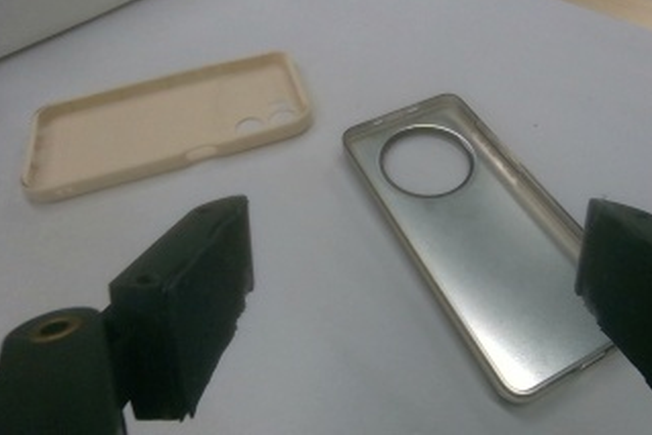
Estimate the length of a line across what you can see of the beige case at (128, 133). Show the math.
Physical size ≈ 17.0 cm
Edge pixels: (27, 159), (302, 90)
Apparent size = √((302 - 27)² + (159 - 90)²) = 284 px
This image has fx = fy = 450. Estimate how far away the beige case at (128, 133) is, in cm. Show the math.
Distance = focal length · physical size / apparent size = 450 · 17.0 / 284 = 26.9 cm
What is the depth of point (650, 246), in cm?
7.6
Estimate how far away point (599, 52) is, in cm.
30.3
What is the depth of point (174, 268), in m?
0.067
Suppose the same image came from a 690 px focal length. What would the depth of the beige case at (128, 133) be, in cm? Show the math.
Distance = focal length · physical size / apparent size = 690 · 17.0 / 284 = 41.3 cm
